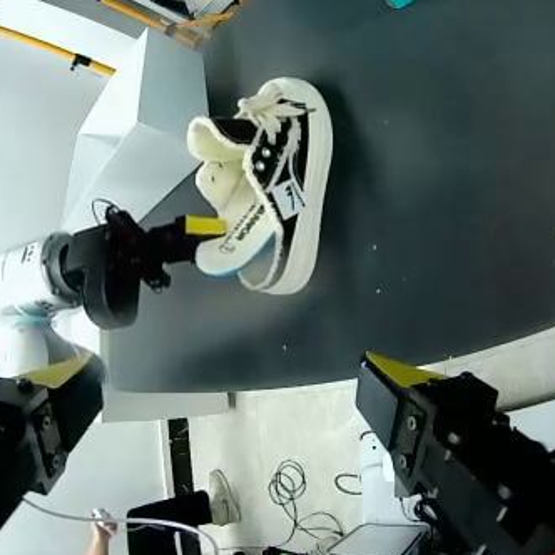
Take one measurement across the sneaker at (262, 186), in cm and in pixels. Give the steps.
Real size ≈ 13.8 cm
Endpoints: (198, 186), (325, 186)
Apparent size = 325 − 198 = 127 px
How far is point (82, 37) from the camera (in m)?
1.771
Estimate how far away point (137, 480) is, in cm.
140.0
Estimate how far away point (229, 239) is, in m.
0.352
